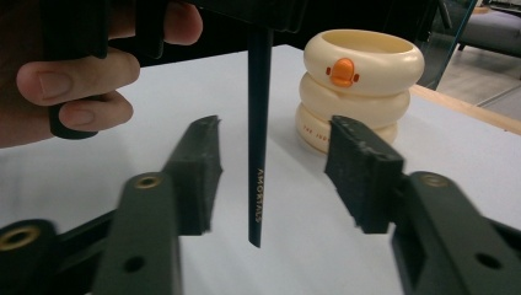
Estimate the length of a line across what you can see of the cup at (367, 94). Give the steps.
Physical size ≈ 9.7 cm
Edges: (300, 86), (409, 100)
Apparent size = √((409 - 300)² + (100 - 86)²) = 110 px
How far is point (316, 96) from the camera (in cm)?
23.9
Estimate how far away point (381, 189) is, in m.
0.080
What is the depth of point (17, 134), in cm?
15.4
